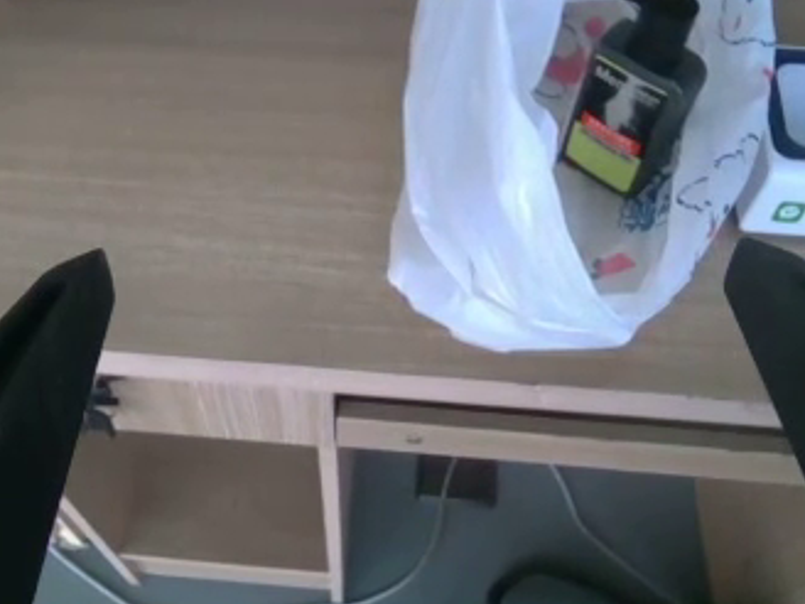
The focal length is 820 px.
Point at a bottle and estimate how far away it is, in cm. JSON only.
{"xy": [644, 82], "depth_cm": 45.7}
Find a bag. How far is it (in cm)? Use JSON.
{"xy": [541, 263], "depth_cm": 35.7}
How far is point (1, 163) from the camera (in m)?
0.536
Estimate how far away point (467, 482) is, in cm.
113.1
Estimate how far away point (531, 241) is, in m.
0.357
